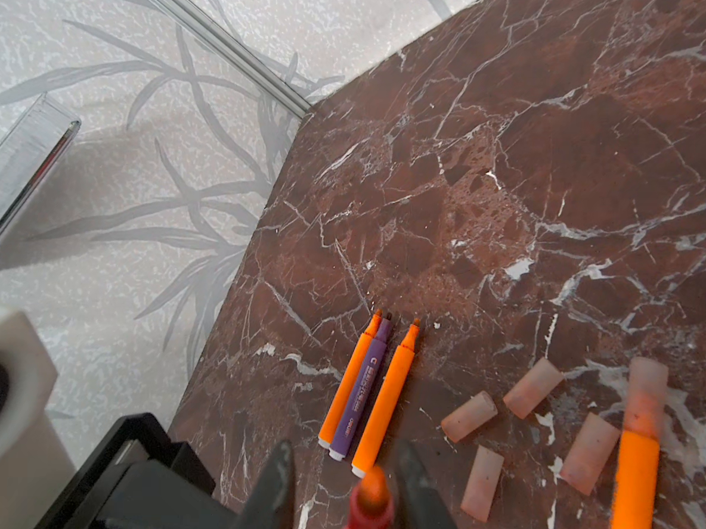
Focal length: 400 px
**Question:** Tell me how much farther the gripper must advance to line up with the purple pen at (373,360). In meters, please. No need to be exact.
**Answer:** 0.21 meters

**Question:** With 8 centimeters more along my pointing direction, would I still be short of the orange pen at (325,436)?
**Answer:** yes

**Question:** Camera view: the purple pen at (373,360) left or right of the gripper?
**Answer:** right

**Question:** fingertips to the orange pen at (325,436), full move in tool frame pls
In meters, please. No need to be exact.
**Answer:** 0.01 meters left; 0.22 meters down; 0.17 meters forward

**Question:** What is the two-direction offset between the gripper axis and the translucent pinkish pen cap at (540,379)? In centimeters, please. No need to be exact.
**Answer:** 12 centimeters right; 10 centimeters down

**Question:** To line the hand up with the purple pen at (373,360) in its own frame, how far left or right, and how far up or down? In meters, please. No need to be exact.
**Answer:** 0.04 meters right; 0.17 meters down

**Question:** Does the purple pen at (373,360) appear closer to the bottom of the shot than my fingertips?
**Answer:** no

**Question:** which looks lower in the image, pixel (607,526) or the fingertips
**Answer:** pixel (607,526)

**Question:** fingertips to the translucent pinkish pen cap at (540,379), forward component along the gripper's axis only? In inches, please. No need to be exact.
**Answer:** 5 inches

